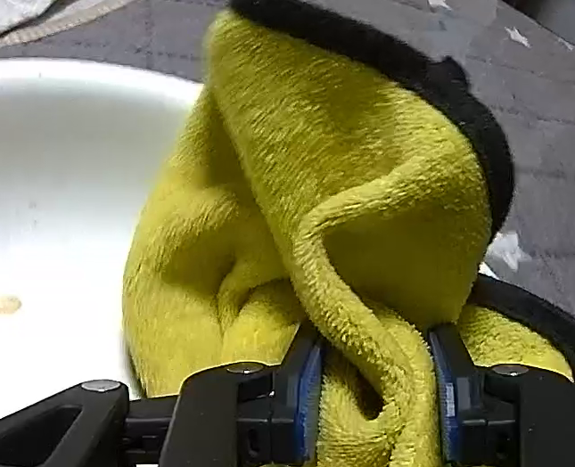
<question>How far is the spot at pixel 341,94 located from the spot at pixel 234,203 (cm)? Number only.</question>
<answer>3.3</answer>
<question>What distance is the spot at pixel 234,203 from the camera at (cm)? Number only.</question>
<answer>14.1</answer>
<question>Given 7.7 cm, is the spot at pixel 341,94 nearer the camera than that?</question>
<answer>no</answer>
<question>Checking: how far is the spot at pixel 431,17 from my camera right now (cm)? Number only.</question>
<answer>40.7</answer>
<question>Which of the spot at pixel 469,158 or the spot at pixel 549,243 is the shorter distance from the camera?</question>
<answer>spot at pixel 469,158</answer>
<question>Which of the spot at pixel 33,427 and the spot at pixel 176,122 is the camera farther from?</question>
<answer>spot at pixel 176,122</answer>
